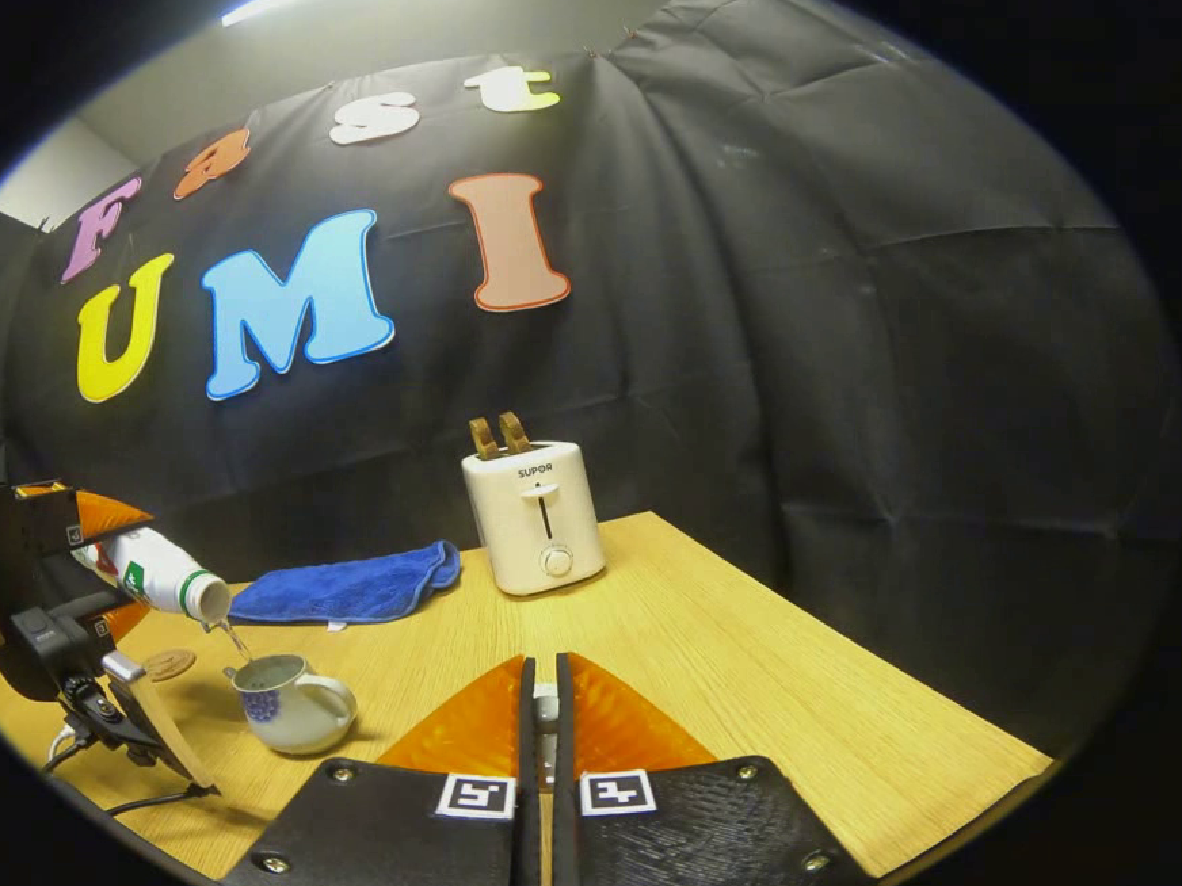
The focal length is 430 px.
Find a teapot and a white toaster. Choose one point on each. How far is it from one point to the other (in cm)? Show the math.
Teapot: at (293, 706), depth ≈ 19.8 cm
White toaster: at (530, 518), depth ≈ 43.7 cm
Offset in the image plane ≈ 18.1 cm
Depth offset = 43.7 - 19.8 = 23.9 cm
Distance = sqrt(offset in the image plane^2 + depth offset^2) = sqrt(18.1^2 + 23.9^2) = 30.0 cm
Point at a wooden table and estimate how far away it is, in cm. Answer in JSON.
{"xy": [747, 706], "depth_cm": 19.1}
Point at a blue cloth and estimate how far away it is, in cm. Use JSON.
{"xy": [339, 584], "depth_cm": 49.3}
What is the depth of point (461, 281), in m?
0.645
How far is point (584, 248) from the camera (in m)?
0.675
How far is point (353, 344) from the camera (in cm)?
62.2
